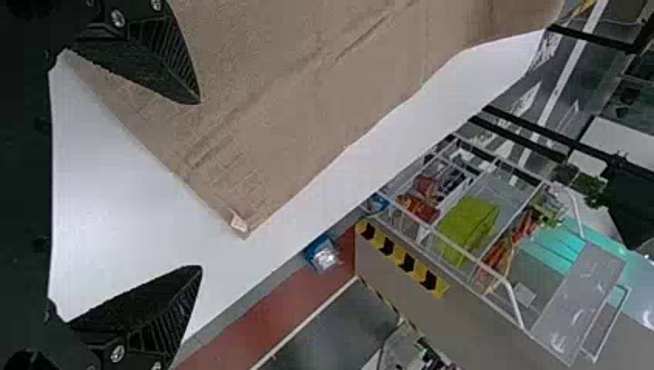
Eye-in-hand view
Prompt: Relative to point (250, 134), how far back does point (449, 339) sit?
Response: 81.2 inches.

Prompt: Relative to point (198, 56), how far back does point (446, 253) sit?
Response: 58.2 inches.

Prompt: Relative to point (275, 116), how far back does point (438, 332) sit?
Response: 83.0 inches.

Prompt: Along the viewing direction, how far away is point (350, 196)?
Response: 24.5 inches.

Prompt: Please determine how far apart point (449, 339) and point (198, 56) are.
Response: 105.4 inches.

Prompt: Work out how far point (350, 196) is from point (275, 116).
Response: 10.7 inches.

